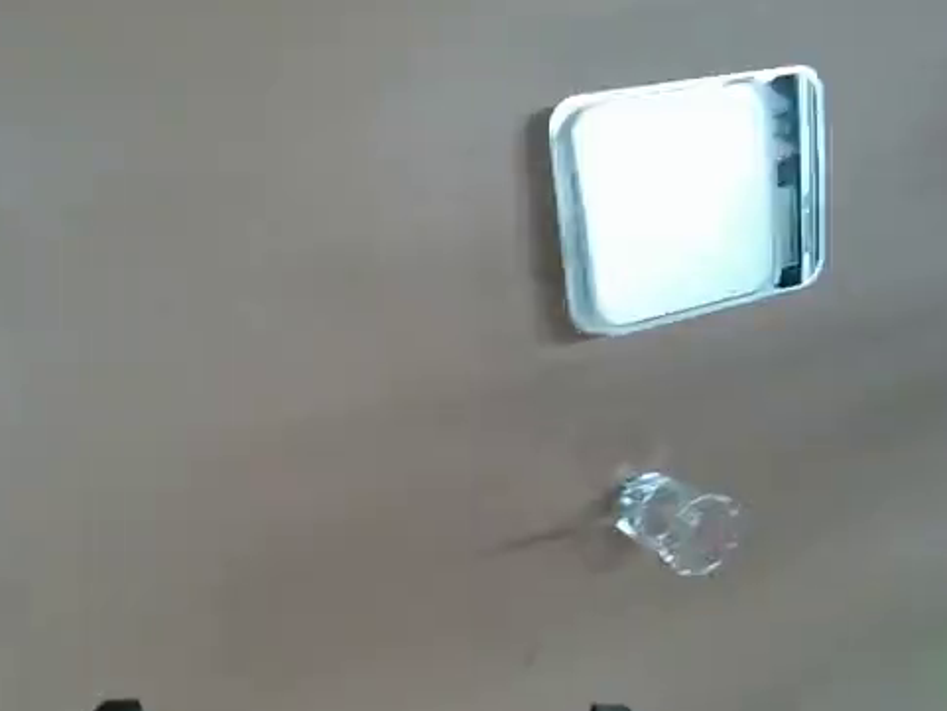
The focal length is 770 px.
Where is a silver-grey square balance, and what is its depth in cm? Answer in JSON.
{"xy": [690, 182], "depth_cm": 48.5}
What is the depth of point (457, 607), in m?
0.552
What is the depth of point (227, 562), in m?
0.497
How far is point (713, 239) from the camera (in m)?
0.498
